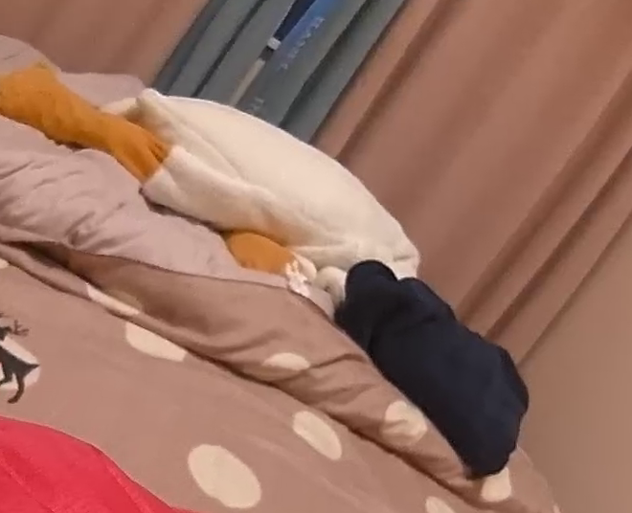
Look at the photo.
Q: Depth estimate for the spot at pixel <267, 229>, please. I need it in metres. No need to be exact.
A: The depth is 0.79 metres.
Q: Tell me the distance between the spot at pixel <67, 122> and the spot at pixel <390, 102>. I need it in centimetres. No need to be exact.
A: 84 centimetres or so.
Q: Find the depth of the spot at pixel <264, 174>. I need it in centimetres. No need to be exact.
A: Depth: 78 centimetres.
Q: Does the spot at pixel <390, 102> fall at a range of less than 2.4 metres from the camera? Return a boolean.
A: true
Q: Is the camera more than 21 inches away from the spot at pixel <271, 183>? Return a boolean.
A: true
